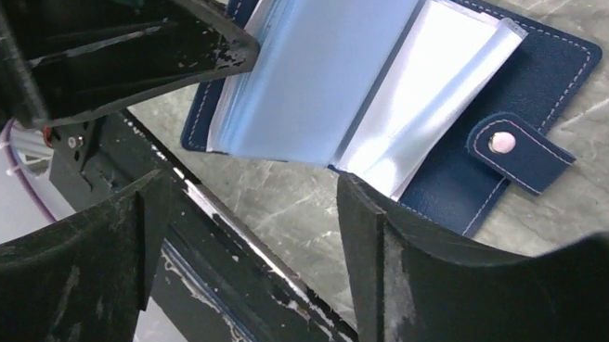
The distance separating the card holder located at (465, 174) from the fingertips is 0.104 metres.
